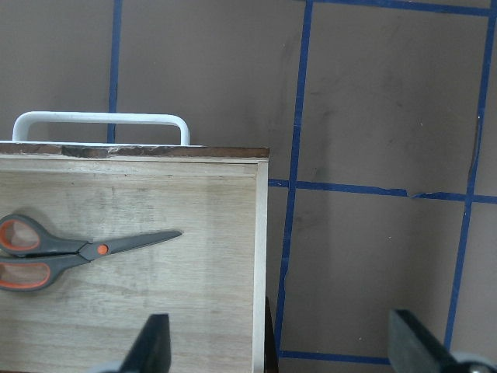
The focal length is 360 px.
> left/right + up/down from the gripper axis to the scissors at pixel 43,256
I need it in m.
left 0.220 m / down 0.030 m
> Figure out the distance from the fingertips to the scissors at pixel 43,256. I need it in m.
0.298 m
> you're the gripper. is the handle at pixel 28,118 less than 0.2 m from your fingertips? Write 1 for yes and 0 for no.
0
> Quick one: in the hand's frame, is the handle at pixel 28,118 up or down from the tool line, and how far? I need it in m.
up 0.106 m
